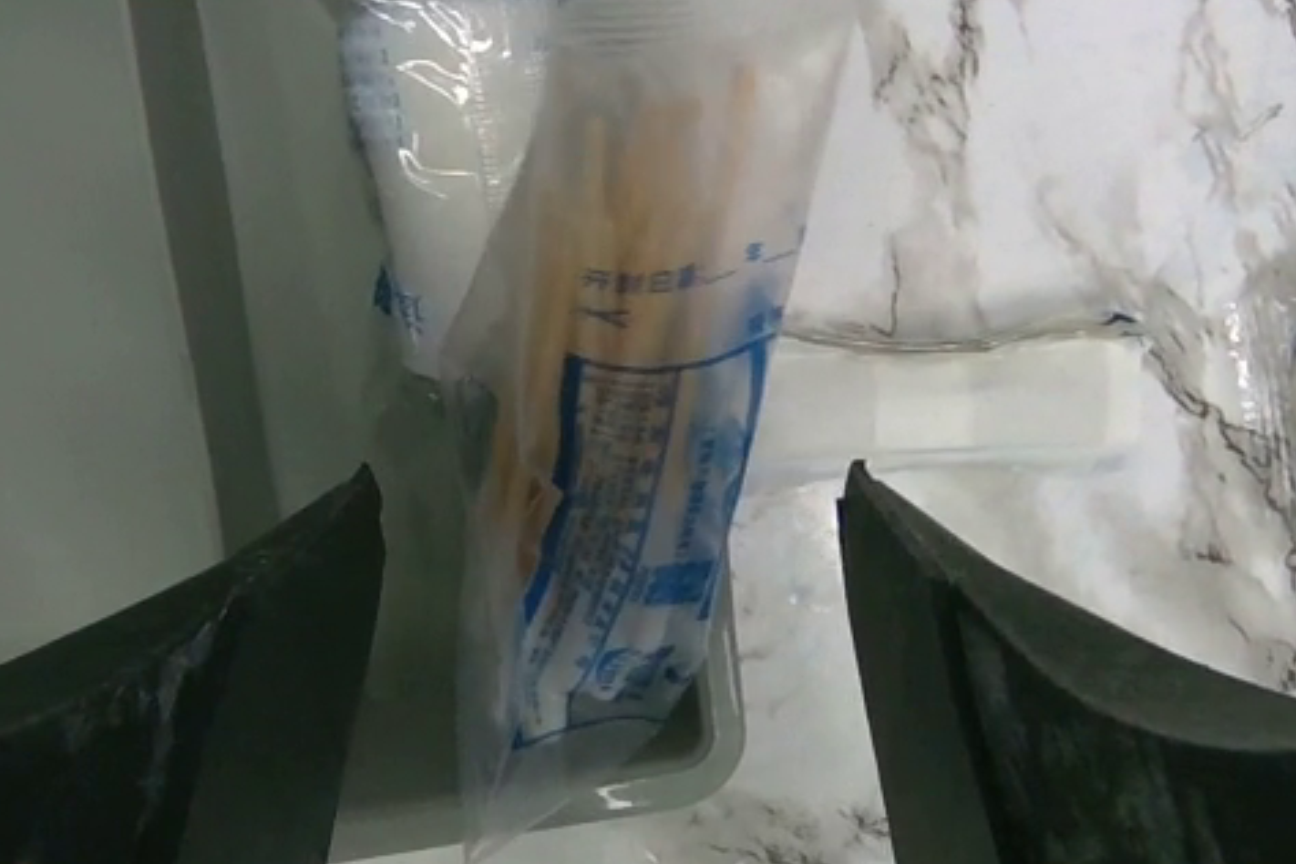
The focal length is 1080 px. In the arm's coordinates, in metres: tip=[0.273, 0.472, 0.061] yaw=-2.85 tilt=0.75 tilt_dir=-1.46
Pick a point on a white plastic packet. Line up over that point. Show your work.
White plastic packet: pixel (619, 324)
Going straight down, the gripper lands at: (608, 505)
Offset right in the image: about -0.002 m
Offset up in the image: about 0.029 m
Image right, in the arm's axes = (cos(yaw), sin(yaw)) = (cos(-2.85), sin(-2.85)) = (-0.958, -0.287)
Image up, in the arm's axes = (-sin(yaw), cos(yaw)) = (0.287, -0.958)
Move = offset right * image right + offset up * image up = -0.002 * (-0.958, -0.287) + 0.029 * (0.287, -0.958) = (0.010, -0.027) m
New position = tip + move = (0.273, 0.472) + (0.010, -0.027) = (0.283, 0.445) m
Distance to move = sqrt(0.010^2 + (-0.027)^2) = 0.029 m
Lined up already (within 0.02 m)? 0.029 >= 0.02, so no
